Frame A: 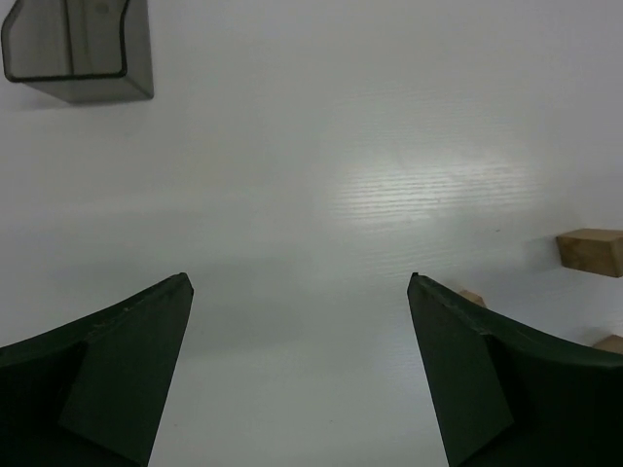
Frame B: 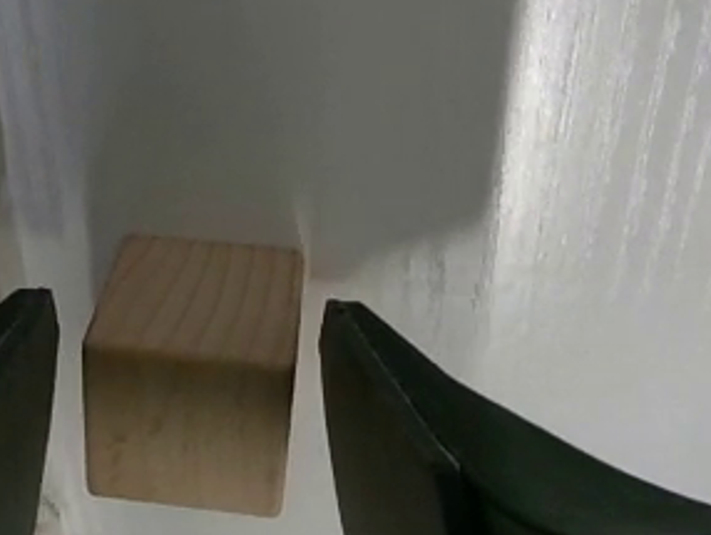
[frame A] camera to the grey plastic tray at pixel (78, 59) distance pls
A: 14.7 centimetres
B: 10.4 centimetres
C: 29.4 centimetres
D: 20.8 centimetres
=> C
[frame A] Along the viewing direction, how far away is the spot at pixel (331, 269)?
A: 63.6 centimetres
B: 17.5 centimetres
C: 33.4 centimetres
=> C
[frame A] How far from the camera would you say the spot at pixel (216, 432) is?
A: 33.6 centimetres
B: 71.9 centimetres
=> A
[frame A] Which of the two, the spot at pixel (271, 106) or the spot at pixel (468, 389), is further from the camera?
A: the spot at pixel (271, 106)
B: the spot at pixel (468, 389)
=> A
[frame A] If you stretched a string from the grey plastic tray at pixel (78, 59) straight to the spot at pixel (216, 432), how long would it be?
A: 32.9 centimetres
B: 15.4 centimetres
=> A
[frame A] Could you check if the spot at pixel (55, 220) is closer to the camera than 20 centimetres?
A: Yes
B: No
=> B
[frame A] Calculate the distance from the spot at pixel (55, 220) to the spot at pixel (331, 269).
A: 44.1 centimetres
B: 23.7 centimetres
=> B
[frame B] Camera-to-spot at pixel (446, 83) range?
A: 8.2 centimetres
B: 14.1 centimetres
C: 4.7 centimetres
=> B
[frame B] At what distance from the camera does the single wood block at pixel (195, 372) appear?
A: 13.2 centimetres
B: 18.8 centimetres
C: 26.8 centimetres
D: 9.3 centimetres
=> A
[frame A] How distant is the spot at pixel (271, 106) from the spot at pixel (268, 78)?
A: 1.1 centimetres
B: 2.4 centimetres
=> B
